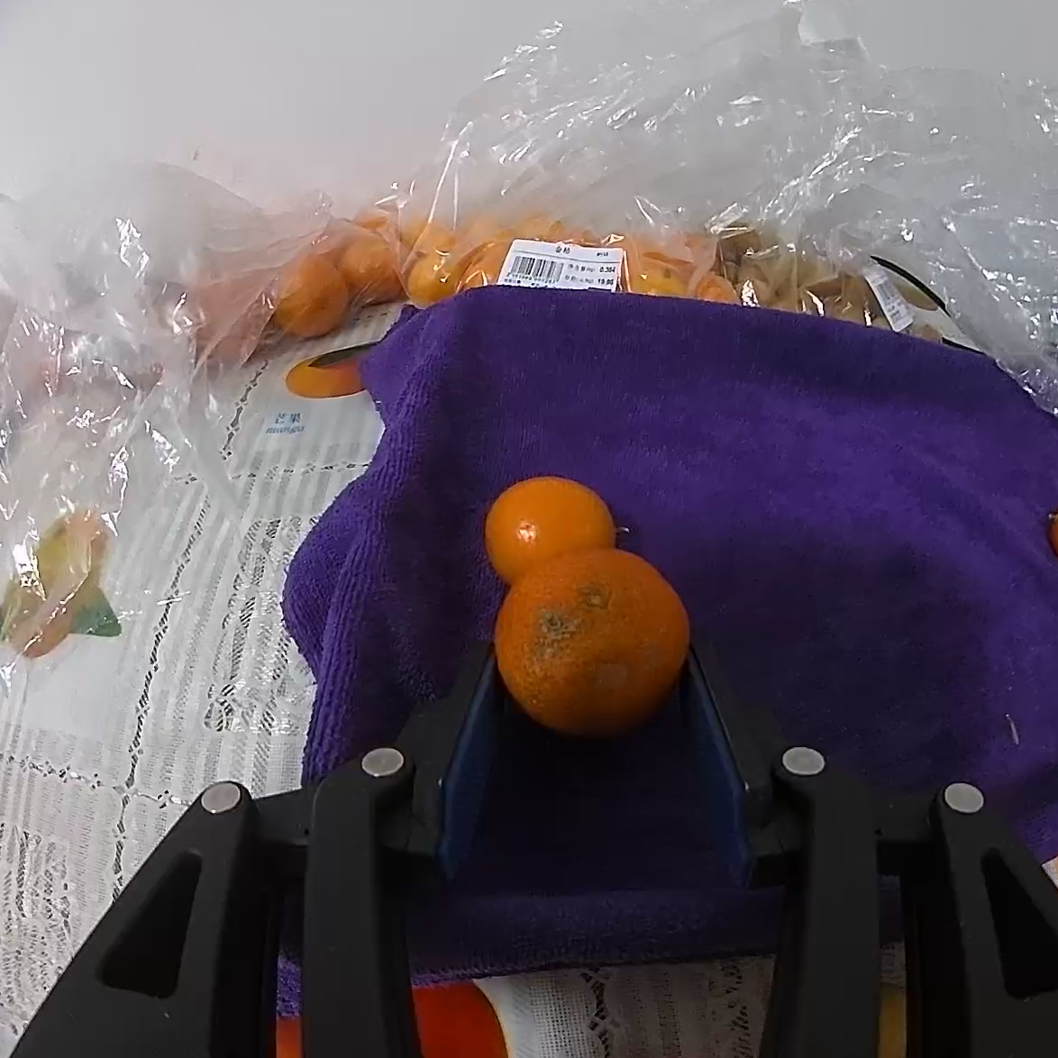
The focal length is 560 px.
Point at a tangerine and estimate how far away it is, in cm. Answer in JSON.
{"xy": [591, 633], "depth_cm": 10.2}
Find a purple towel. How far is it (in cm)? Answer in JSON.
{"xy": [842, 498], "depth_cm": 18.6}
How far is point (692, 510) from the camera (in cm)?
17.6
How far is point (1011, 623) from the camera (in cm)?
15.1
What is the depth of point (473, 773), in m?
0.08
